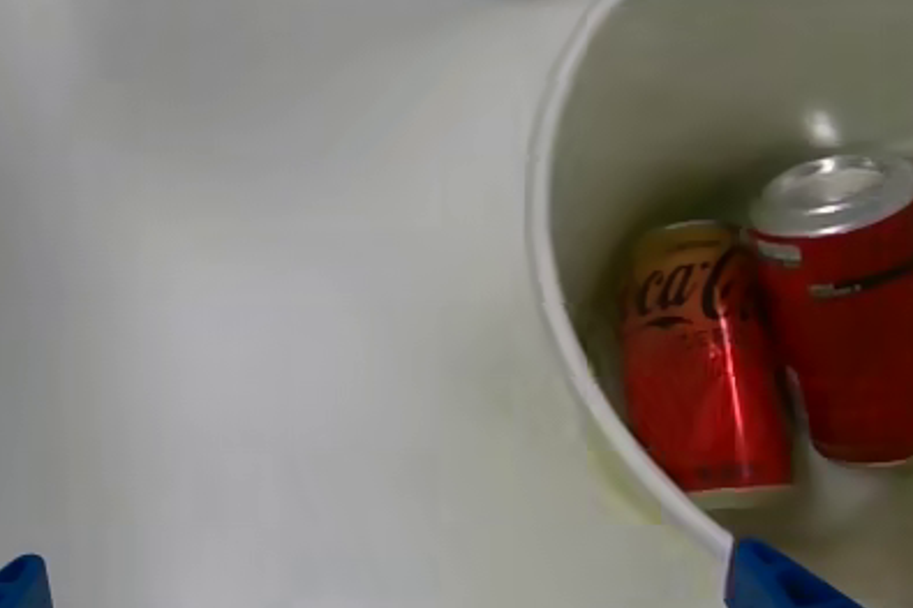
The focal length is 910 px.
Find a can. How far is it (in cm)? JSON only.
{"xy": [856, 313], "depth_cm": 35.6}
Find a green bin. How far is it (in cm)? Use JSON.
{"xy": [634, 61], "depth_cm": 27.5}
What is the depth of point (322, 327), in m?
0.474
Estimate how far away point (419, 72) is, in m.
0.510
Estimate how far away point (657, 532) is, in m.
0.423
